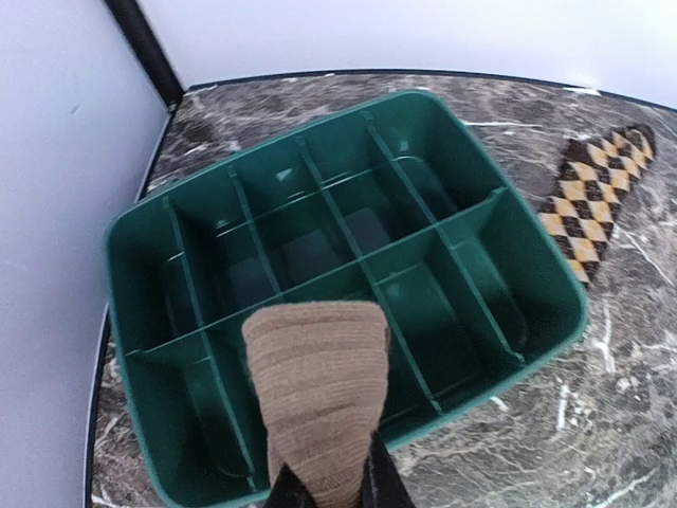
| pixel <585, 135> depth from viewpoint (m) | 0.348 |
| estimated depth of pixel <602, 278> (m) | 0.280 |
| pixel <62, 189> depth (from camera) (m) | 0.299 |
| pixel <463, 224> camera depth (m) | 0.271 |
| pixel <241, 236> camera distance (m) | 0.335 |
